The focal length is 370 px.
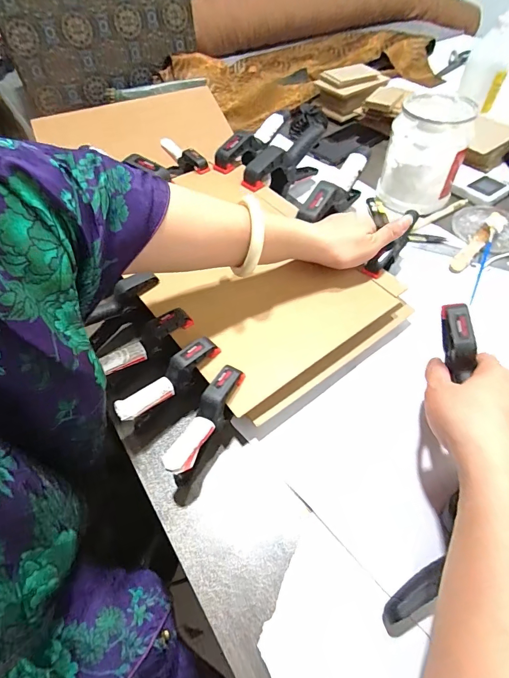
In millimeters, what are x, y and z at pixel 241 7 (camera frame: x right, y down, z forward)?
(-39, -998, 1107)

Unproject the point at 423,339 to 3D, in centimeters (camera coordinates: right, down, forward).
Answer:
(21.2, 0.0, 46.3)

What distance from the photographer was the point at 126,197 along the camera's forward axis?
0.292 metres

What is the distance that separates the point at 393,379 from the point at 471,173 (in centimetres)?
46.6

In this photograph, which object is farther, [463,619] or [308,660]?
[308,660]

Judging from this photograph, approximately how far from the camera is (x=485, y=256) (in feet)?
1.783

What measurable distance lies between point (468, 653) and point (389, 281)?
36.4 centimetres

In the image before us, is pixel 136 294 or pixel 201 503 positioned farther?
pixel 136 294

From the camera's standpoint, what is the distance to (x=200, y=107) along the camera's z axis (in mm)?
817

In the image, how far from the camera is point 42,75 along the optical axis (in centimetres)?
75.6

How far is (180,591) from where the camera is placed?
547 millimetres

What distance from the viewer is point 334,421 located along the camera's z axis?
1.282ft

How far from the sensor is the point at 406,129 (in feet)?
1.801

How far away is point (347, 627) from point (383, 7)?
1765mm

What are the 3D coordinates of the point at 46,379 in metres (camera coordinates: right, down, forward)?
(-0.149, 0.029, 0.264)

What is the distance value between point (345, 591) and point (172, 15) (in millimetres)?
1045

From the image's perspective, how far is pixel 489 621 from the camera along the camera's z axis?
188 mm

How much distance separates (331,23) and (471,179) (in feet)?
3.202

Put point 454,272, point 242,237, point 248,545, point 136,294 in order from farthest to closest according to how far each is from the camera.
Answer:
point 454,272
point 136,294
point 242,237
point 248,545

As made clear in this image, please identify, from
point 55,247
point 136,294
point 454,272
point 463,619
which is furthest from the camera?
point 454,272

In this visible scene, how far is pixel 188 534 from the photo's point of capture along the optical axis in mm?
330

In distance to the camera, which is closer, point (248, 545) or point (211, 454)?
point (248, 545)

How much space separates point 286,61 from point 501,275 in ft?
2.664
